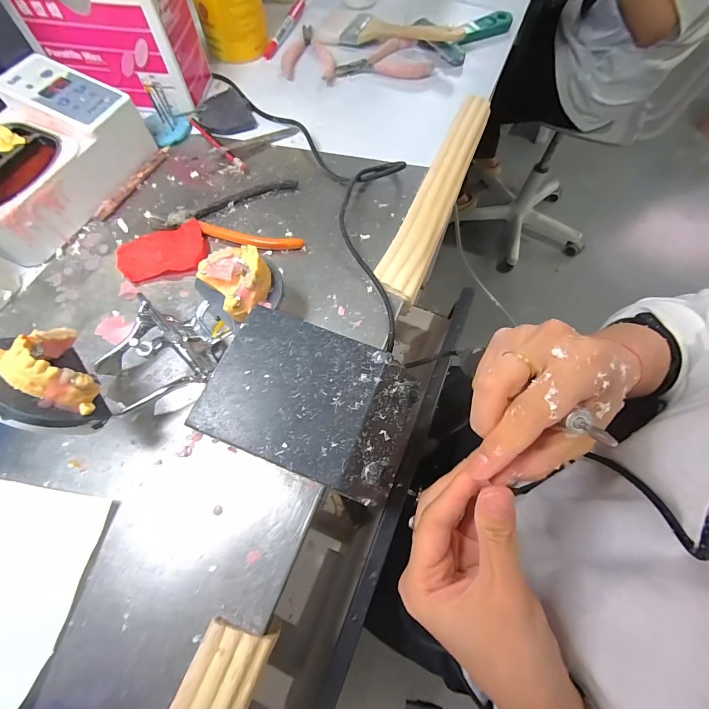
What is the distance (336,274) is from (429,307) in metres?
0.92

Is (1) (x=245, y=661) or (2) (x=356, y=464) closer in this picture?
(2) (x=356, y=464)

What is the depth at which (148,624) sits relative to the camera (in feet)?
0.71

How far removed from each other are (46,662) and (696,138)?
2.47 meters

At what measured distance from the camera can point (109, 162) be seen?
0.34m

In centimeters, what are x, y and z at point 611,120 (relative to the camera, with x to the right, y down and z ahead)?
(66.0, -60.1, 87.5)

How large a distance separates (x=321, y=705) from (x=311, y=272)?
1.321 ft

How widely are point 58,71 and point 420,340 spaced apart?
0.48 metres

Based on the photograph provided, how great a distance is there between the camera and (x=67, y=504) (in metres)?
0.24

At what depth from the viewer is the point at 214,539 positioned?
0.24m

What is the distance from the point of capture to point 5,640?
0.686 feet

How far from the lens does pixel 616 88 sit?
31.04 inches

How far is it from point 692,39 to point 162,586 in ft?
4.21

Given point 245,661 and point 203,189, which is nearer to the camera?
point 245,661

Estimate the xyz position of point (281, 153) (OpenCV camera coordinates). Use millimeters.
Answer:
(-84, -231, 392)

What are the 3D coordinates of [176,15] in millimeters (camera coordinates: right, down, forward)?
(-186, -354, 358)

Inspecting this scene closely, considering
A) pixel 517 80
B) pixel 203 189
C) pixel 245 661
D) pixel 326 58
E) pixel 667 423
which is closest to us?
pixel 245 661

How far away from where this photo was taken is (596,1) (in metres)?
0.75

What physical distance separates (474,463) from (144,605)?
22.9 cm

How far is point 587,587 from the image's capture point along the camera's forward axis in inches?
8.84

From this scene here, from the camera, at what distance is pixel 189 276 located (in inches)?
12.65

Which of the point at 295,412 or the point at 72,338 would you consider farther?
the point at 72,338

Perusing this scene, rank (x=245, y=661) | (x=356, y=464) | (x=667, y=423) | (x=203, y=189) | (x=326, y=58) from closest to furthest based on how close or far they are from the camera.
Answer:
1. (x=356, y=464)
2. (x=245, y=661)
3. (x=667, y=423)
4. (x=203, y=189)
5. (x=326, y=58)
